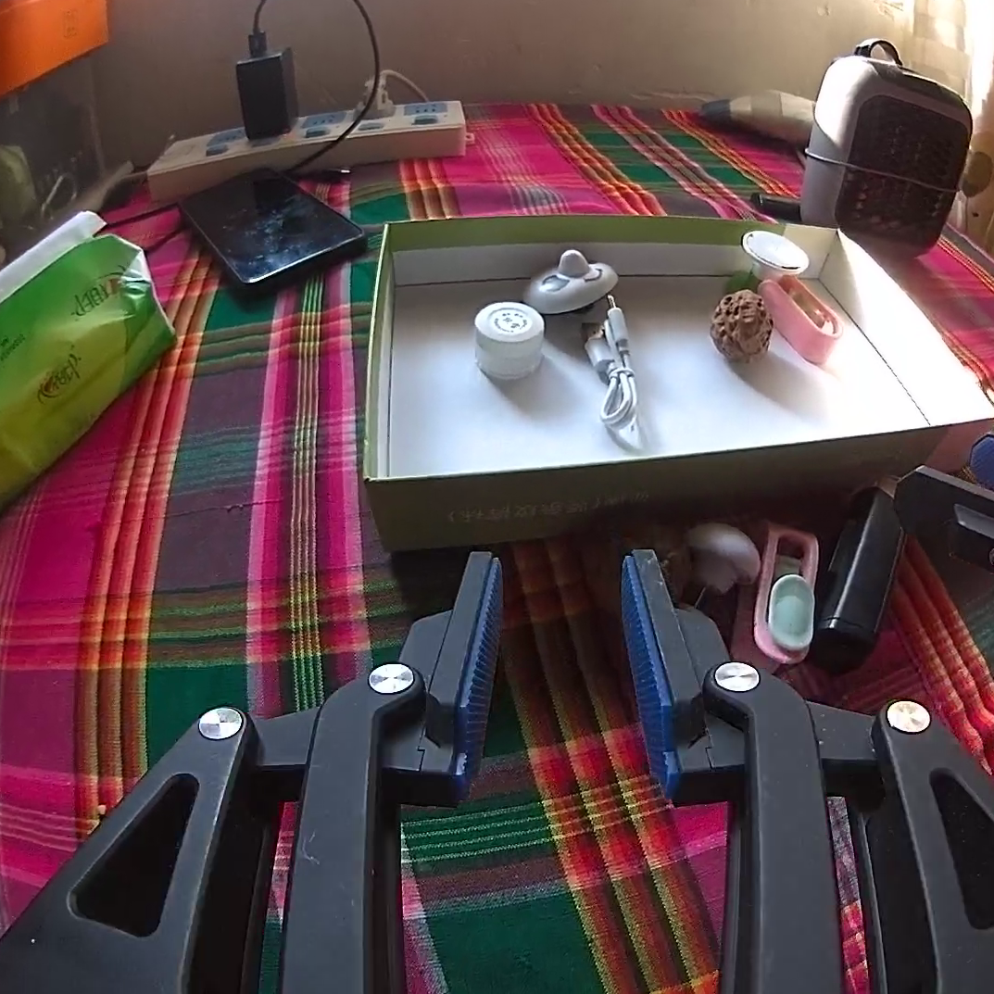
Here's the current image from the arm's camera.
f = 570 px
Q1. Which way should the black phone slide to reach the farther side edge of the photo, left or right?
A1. Right

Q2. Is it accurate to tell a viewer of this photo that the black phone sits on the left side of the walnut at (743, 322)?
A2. Yes

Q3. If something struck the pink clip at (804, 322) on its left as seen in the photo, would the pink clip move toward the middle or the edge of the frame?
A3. The edge

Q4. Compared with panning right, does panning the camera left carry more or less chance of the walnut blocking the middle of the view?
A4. Less

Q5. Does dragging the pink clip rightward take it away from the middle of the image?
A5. Yes

